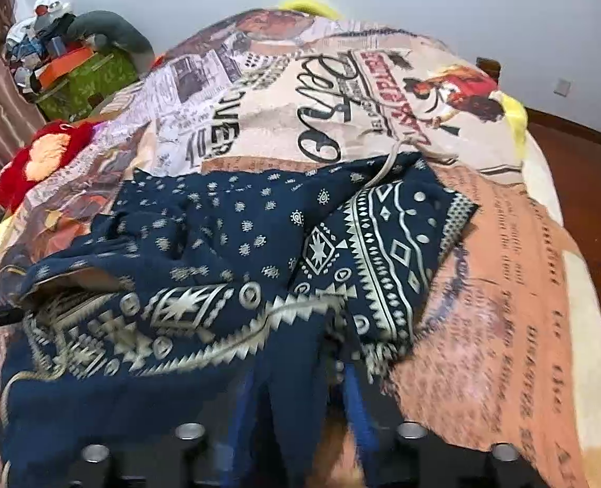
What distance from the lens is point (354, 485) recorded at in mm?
118

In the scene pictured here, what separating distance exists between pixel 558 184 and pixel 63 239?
156.9 cm

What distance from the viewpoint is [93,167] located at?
0.488 metres

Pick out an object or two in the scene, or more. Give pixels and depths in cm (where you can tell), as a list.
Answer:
- bed cover (530,298): 19.3 cm
- garment (217,257)
- green box (85,78): 119.1 cm

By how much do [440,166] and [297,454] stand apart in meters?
0.305

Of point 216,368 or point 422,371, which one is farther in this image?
point 422,371

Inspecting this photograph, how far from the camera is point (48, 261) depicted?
159 millimetres

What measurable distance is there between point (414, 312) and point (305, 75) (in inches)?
15.37

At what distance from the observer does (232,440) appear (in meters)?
0.068

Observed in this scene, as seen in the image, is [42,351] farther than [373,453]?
Yes

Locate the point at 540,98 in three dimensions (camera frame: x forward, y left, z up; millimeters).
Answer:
(1173, -1203, 791)

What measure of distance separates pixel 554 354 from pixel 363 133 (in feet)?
0.972

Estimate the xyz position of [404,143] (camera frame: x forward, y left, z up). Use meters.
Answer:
(0.343, -0.117, 0.117)

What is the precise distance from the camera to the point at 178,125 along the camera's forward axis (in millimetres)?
457

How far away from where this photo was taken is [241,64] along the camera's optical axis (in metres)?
0.598

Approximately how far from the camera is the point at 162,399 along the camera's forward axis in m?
0.131

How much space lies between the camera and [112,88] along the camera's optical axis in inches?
54.29

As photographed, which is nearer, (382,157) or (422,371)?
(422,371)
